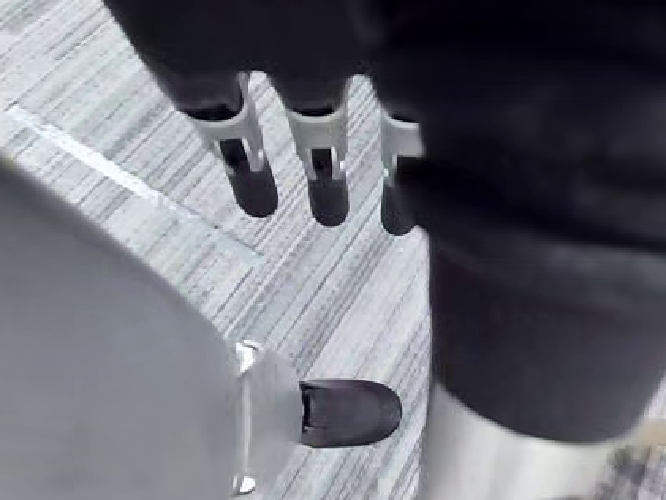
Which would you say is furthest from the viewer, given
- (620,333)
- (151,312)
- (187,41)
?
(151,312)

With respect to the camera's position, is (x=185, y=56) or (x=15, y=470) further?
(x=15, y=470)

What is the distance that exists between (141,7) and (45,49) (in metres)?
0.667

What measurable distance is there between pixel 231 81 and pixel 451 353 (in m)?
0.079

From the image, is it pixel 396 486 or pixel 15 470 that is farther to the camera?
pixel 396 486

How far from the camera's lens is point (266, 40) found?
0.069m

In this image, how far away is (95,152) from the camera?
583 mm

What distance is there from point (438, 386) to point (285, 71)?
0.168ft

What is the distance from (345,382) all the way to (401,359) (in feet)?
0.234

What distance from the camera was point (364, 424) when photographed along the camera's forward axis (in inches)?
18.64

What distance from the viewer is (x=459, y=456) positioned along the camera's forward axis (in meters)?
0.064

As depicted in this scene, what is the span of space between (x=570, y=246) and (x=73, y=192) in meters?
0.597

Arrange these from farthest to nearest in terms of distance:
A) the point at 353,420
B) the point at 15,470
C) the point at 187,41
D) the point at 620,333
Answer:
the point at 353,420 → the point at 15,470 → the point at 187,41 → the point at 620,333

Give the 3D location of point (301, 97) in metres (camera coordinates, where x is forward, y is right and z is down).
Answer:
(0.127, -0.007, -0.038)

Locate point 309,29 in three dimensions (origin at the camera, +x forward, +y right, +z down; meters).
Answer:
(0.065, -0.003, -0.027)

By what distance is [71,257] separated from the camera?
0.388ft

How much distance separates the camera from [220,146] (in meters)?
0.155

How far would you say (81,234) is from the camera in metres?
0.123

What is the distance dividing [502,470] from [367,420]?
0.440 meters

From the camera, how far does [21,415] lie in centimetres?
10.4

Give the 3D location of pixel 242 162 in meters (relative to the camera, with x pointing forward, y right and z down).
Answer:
(0.156, -0.027, -0.026)

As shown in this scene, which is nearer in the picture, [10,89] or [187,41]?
[187,41]

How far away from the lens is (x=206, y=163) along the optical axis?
597 mm
